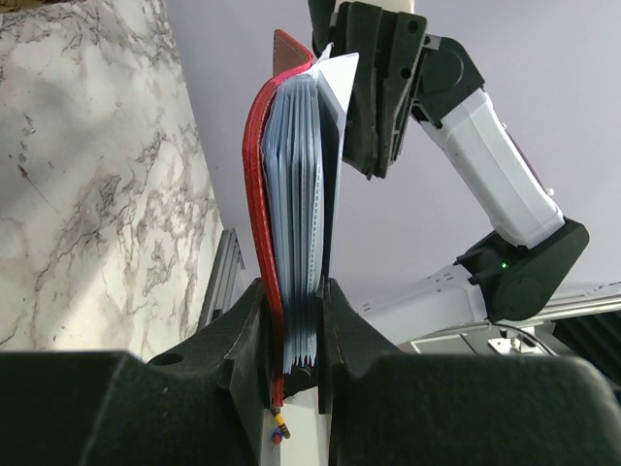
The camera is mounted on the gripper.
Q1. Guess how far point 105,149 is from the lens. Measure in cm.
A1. Close to 29.2 cm.

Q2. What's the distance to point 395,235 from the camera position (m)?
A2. Close to 0.737 m.

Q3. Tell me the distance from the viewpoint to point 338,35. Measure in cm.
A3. It's about 26.2 cm away.

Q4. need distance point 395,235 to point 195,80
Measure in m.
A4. About 0.442 m, straight-line.

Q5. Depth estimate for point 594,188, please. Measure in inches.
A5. Estimated at 28.1 in.

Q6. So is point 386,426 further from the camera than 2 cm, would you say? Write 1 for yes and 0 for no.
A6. 1

